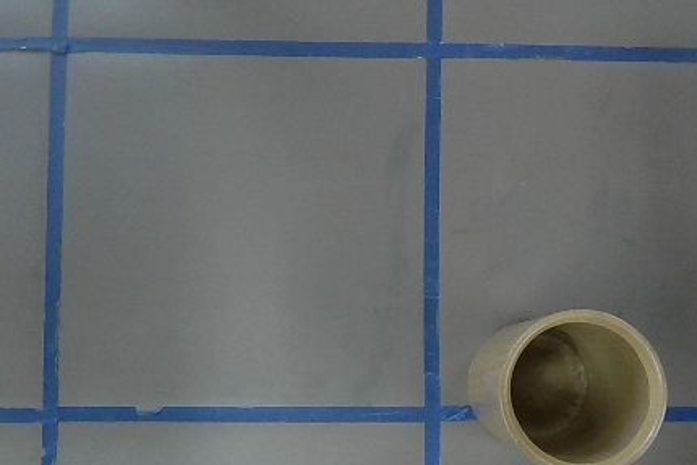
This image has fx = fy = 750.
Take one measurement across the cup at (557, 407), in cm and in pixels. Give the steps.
Physical size ≈ 8.2 cm
Endpoints: (525, 456), (617, 318)
Size in the image = √((617 − 525)² + (456 − 318)²) = 166 px
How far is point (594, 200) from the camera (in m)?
0.498
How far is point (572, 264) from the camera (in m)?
0.497
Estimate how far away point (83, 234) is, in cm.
48.5
